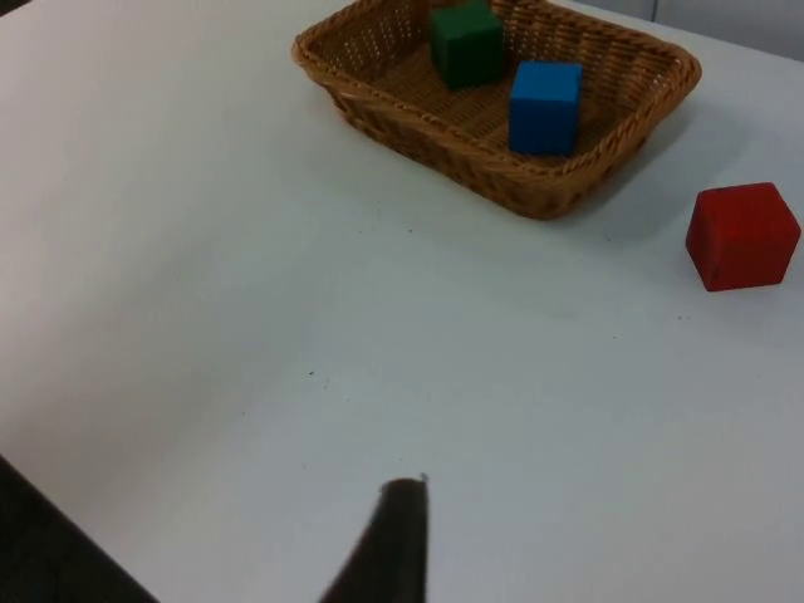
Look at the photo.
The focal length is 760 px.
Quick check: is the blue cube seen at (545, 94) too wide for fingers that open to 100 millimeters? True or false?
False.

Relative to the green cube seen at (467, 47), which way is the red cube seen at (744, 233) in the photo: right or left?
Right.

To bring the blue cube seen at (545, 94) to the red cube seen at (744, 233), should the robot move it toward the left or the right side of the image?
Right.

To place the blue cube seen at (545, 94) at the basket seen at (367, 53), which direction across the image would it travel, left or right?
Left.

